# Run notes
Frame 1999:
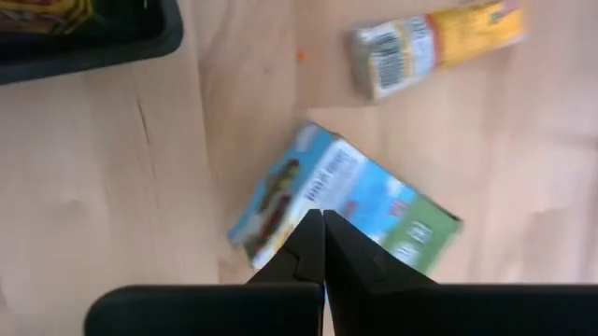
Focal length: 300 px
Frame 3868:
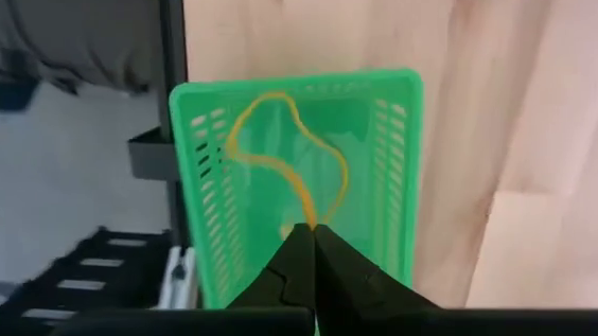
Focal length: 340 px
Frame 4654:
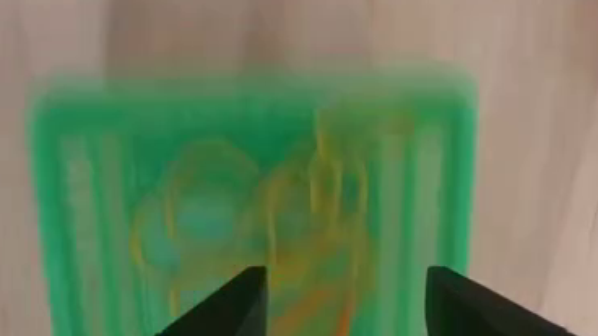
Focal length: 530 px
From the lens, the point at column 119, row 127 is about 185 mm away.
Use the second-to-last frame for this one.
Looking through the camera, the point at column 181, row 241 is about 245 mm away.
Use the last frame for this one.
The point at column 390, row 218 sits 204 mm from the camera.
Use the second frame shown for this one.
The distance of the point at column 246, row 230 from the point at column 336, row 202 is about 66 mm.
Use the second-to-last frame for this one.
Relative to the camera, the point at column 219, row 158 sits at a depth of 202 mm.
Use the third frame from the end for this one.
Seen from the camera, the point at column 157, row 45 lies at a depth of 87 mm.
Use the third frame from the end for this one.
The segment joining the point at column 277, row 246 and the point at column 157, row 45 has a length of 93 mm.
